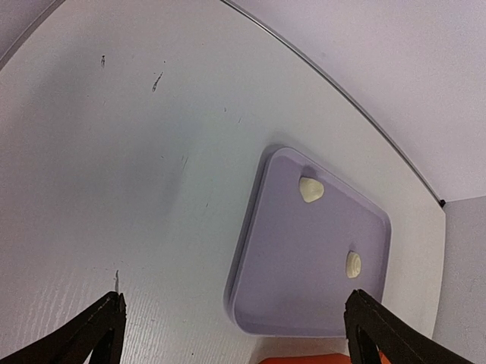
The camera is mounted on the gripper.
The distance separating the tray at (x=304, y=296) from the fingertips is 23.8 cm.
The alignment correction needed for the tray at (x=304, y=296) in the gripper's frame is 8.7 cm to the right and 17.2 cm down.
